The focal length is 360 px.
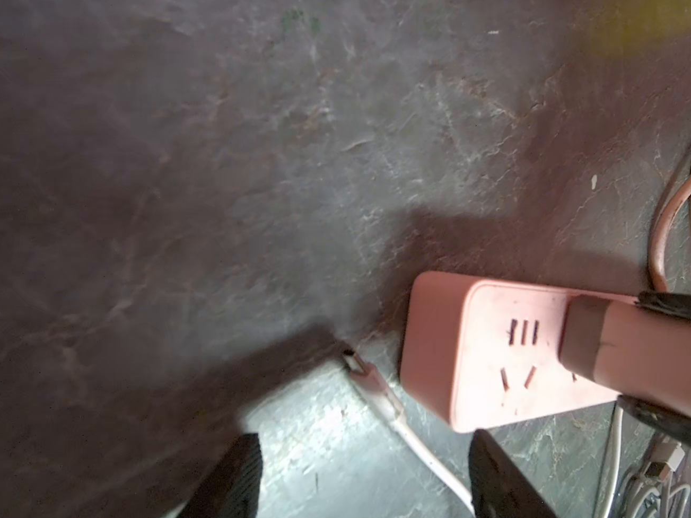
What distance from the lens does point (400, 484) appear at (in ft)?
0.44

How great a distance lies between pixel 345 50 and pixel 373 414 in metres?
0.11

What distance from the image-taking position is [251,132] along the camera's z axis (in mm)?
94

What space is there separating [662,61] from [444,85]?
0.19 meters

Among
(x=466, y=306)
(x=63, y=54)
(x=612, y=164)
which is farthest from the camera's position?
(x=612, y=164)

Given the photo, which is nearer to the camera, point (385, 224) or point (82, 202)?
point (82, 202)

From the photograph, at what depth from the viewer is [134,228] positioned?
84mm

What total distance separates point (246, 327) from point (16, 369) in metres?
0.05

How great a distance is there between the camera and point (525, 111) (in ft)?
0.48

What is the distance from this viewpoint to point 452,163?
5.11 inches

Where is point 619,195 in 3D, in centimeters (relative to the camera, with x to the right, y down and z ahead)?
(15.8, -3.4, 19.5)

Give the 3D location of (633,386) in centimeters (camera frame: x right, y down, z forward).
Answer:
(9.0, 3.7, 10.8)

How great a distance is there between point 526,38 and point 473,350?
125 mm

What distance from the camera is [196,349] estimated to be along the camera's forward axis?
94 mm

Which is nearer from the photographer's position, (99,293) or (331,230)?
(99,293)

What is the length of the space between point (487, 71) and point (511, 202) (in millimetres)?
50

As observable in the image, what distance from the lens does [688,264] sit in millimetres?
261

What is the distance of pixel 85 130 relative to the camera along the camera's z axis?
3.07 inches

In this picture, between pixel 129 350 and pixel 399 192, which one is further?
pixel 399 192

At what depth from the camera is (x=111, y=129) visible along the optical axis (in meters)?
0.08

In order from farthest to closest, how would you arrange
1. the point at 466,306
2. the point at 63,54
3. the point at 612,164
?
1. the point at 612,164
2. the point at 466,306
3. the point at 63,54

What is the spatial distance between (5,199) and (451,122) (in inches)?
4.87

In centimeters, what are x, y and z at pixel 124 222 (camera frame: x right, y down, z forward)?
(-5.0, -0.8, 8.3)
